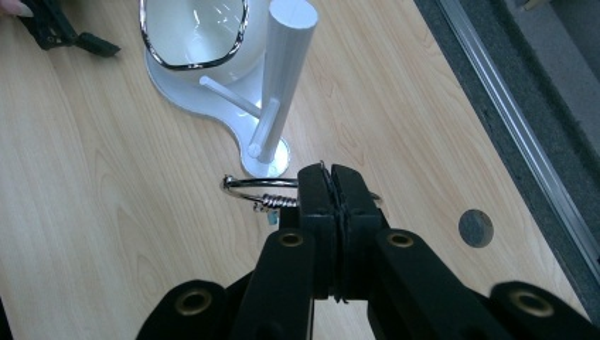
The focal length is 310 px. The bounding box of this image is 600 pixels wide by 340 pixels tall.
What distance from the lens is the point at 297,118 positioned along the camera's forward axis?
389 mm

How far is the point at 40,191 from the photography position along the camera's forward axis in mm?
326

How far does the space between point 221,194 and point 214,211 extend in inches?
0.82

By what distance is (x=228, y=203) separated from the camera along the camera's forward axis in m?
0.354

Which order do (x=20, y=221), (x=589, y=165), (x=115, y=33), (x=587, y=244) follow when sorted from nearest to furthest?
(x=20, y=221) < (x=115, y=33) < (x=587, y=244) < (x=589, y=165)

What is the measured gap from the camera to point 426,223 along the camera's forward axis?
1.270 feet

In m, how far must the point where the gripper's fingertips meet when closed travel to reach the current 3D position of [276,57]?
0.069

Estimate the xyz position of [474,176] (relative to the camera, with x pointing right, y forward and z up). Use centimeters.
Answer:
(23.7, 41.1, -0.7)

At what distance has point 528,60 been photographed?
49.62 inches

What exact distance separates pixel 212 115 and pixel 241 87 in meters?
0.050

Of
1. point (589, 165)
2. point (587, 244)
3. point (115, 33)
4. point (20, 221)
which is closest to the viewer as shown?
point (20, 221)

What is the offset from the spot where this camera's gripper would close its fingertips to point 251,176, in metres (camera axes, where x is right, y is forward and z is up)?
(-0.065, 0.251, 0.002)

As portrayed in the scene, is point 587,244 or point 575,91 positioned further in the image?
point 575,91

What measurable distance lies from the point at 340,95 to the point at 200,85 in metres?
0.176

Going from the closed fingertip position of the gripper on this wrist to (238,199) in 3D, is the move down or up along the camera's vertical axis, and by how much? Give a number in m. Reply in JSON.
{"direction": "down", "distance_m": 0.024}

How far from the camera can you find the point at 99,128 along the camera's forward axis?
0.349 metres

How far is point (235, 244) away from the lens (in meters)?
0.346

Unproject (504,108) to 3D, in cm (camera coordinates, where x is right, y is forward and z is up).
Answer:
(80.1, 118.7, 24.3)

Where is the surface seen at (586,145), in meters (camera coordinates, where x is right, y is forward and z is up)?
(1.153, 1.222, 0.103)

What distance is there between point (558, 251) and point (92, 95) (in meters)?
1.461

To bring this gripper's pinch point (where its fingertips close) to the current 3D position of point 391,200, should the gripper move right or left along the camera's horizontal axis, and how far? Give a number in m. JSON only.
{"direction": "right", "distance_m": 0.107}

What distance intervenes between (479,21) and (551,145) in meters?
0.573

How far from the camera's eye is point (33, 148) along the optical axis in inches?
13.14

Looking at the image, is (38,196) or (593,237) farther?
(593,237)

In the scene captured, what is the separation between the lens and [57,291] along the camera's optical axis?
1.020ft

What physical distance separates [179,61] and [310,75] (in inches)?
6.37

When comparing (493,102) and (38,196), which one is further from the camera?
(493,102)
